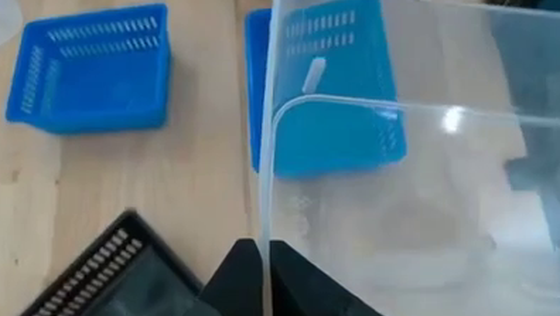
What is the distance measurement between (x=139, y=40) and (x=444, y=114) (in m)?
0.339

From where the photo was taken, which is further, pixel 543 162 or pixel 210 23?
pixel 210 23

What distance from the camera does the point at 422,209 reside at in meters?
0.210

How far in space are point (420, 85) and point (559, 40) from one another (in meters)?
0.059

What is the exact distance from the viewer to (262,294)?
0.248 feet

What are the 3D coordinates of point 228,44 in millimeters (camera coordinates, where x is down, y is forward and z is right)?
(-116, 475, -55)

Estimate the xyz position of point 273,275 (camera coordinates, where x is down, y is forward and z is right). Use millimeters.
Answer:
(22, 85, -1)

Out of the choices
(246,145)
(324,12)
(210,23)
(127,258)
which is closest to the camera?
(324,12)

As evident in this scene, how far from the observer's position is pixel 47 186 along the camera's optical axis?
0.434 meters

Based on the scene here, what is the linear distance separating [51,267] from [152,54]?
23.7 centimetres

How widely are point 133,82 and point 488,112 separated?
0.345m

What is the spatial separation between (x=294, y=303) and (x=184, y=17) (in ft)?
1.528

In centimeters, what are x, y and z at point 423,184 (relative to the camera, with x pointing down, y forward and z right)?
(1.2, 21.6, 6.4)

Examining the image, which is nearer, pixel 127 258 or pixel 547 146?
pixel 547 146

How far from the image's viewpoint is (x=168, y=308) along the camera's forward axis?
0.381 meters

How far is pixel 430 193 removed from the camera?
0.215 meters

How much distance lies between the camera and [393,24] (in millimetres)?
202

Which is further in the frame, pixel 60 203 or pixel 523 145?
pixel 60 203

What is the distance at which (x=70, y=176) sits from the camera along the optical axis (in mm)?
436

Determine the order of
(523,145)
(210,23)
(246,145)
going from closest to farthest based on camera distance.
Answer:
1. (523,145)
2. (246,145)
3. (210,23)

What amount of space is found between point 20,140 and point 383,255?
1.359ft

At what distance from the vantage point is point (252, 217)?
0.405 metres

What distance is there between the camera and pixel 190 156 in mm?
433
